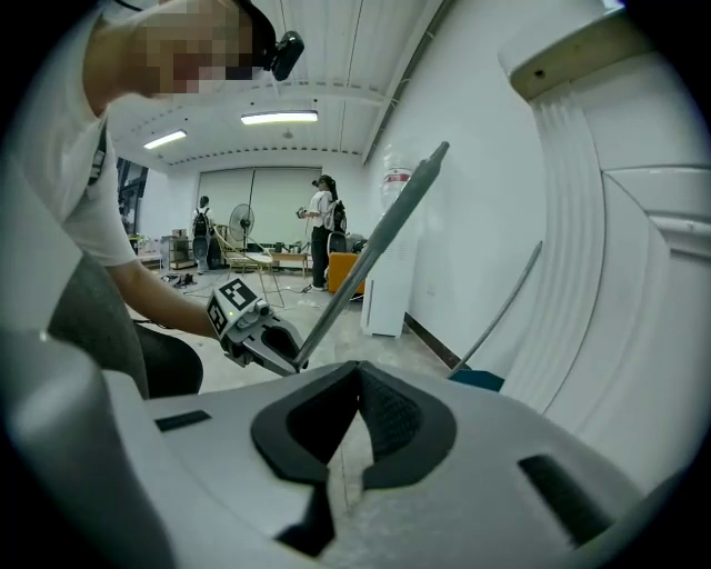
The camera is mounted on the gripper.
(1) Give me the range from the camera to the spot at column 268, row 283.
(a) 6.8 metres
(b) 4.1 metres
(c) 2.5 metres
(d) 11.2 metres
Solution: c
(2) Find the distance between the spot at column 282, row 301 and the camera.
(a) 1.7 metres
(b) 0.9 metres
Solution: a
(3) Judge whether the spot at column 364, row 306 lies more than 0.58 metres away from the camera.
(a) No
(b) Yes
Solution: b
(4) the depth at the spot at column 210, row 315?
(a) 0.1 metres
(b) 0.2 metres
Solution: b
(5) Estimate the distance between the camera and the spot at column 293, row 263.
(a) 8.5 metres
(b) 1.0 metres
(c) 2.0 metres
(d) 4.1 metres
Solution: d
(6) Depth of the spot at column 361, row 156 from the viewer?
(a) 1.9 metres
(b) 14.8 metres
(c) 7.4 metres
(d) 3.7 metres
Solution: d
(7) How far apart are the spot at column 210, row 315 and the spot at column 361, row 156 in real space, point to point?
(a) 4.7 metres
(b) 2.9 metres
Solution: a
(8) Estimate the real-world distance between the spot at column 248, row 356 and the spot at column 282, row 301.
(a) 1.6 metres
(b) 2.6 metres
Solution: a
